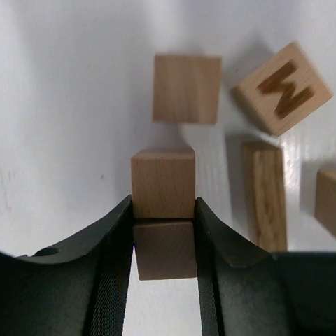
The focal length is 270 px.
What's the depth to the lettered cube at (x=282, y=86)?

The camera is 11.6 cm from the lettered cube at (x=282, y=86).

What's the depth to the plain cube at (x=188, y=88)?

The camera is 12.1 cm from the plain cube at (x=188, y=88).

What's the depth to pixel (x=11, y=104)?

The camera is 16.1 cm from pixel (x=11, y=104).

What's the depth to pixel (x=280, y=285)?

The camera is 3.5 cm from pixel (x=280, y=285).

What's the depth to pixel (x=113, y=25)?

The camera is 14.6 cm from pixel (x=113, y=25).

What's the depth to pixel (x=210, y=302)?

The camera is 7.6 cm from pixel (x=210, y=302).

